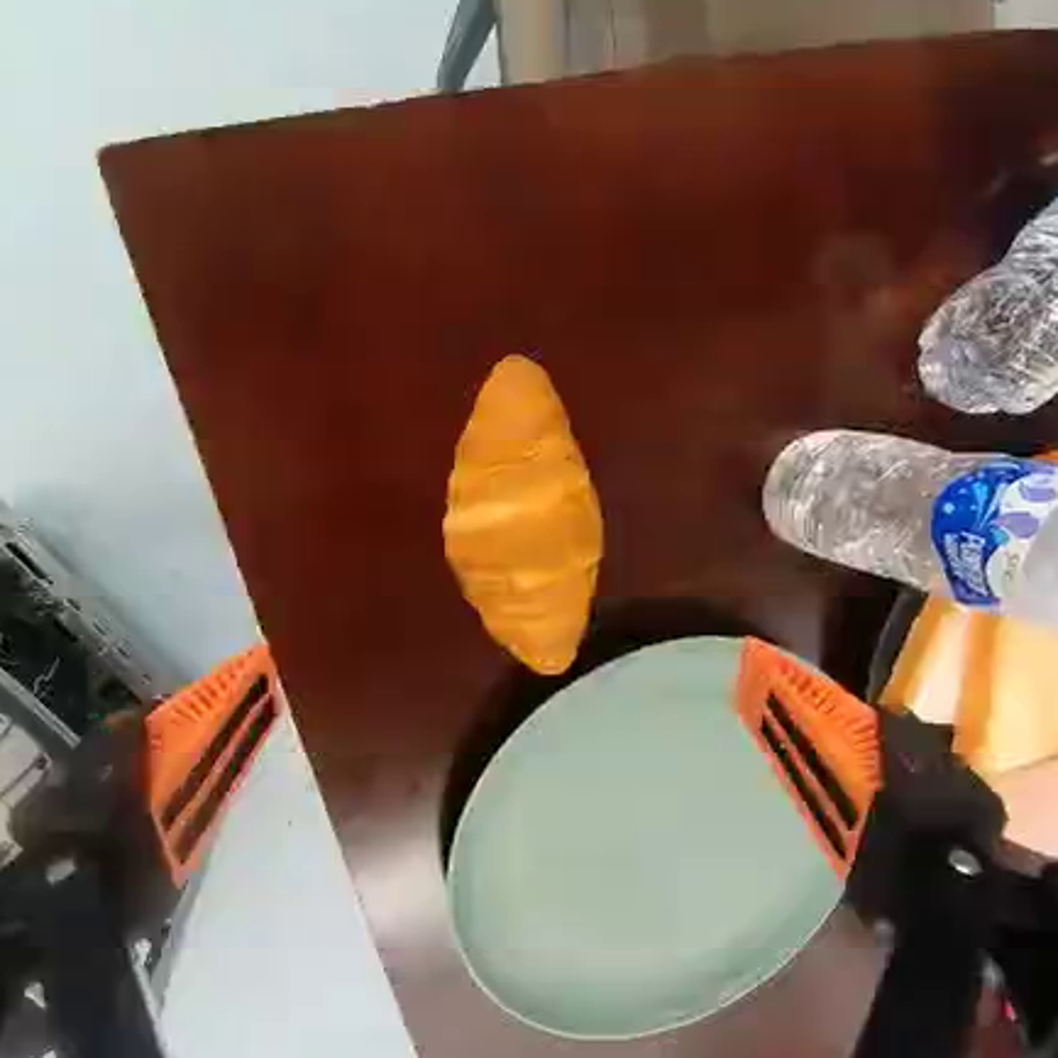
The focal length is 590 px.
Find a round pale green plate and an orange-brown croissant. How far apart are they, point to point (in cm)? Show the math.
Round pale green plate: at (638, 873), depth ≈ 34.5 cm
Orange-brown croissant: at (524, 524), depth ≈ 23.8 cm
Gap in the image plane ≈ 21.5 cm
Depth gap = 34.5 - 23.8 = 10.7 cm
Straight-line distance = sqrt(gap in the image plane^2 + depth gap^2) = sqrt(21.5^2 + 10.7^2) = 24.0 cm
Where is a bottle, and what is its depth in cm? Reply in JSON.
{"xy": [1007, 340], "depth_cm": 26.3}
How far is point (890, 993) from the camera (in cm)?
8.6
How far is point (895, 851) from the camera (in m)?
0.112
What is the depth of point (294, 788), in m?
1.109
